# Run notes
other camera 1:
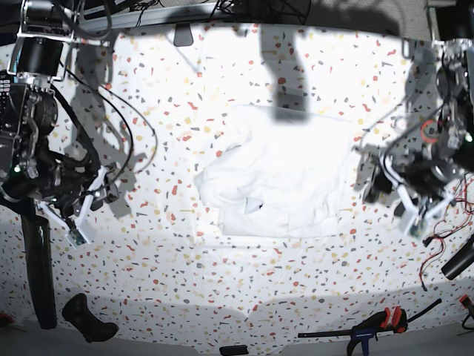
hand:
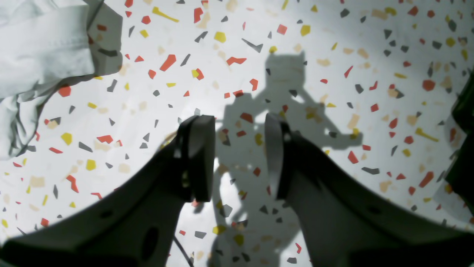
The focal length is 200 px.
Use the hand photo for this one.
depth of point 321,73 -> Close to 22 cm.
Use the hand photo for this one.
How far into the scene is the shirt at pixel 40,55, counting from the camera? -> 21 cm.
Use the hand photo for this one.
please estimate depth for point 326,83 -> Estimated at 22 cm.
